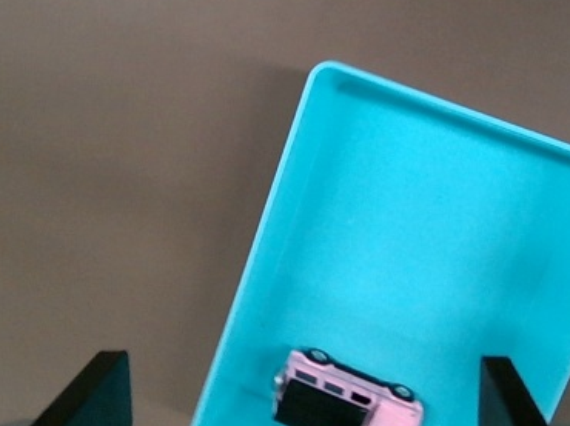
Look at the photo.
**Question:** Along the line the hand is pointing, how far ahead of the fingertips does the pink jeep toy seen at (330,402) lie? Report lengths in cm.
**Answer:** Approximately 29.9 centimeters

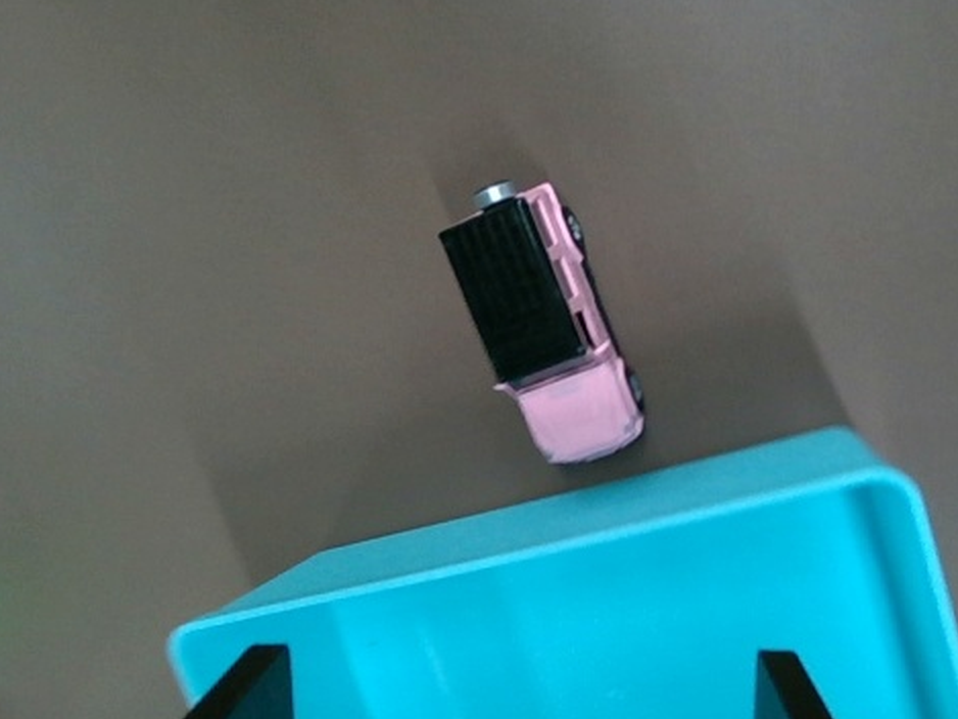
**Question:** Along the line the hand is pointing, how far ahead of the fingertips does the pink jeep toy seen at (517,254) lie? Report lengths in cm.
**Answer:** Approximately 18.3 centimeters

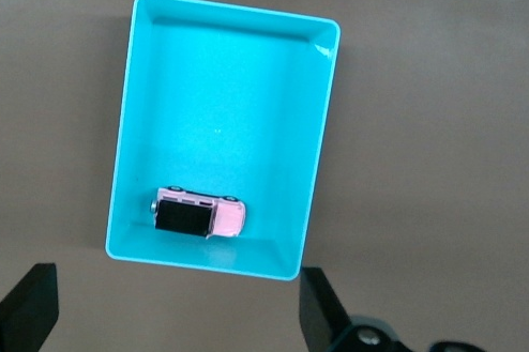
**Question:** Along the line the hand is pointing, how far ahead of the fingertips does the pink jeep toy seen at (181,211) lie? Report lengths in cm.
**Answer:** Approximately 37.6 centimeters

